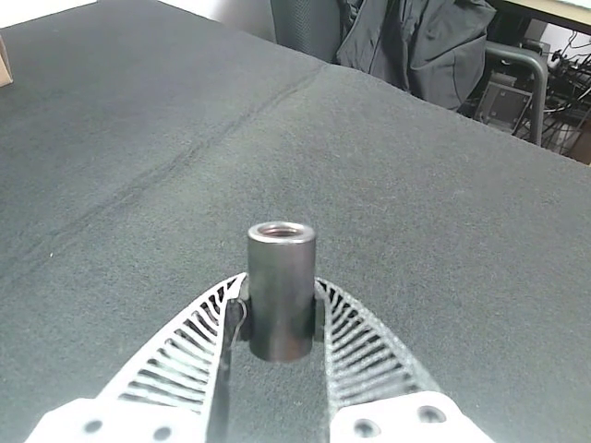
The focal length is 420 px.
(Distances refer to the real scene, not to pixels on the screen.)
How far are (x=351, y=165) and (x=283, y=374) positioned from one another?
190mm

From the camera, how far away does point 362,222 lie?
31.2 cm

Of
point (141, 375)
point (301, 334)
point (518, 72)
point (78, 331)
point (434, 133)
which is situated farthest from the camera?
point (518, 72)

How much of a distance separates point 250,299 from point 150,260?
0.559ft

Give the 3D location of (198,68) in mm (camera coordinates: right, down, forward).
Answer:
(-100, -157, 450)

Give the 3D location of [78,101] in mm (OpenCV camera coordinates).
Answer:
(-197, -105, 389)

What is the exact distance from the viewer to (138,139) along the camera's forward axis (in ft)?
1.18

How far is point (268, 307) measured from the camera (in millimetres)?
118

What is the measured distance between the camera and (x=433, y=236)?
1.011ft

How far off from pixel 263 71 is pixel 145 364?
0.41m

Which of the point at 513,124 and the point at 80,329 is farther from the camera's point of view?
the point at 513,124

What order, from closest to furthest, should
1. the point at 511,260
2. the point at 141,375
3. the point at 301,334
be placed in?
the point at 141,375
the point at 301,334
the point at 511,260

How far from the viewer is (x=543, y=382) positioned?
0.778ft

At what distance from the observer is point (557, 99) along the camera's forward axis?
1606mm

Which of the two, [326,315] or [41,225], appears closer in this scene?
[326,315]

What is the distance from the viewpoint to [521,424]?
8.67 inches

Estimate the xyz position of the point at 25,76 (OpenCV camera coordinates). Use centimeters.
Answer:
(-26.2, -13.7, 41.3)

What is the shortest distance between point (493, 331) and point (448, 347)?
33mm

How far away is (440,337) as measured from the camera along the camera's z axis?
25.2 cm

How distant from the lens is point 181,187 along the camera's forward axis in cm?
32.2

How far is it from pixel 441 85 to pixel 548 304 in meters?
0.64

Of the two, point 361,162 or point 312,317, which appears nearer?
point 312,317

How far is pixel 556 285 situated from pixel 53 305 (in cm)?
32.1
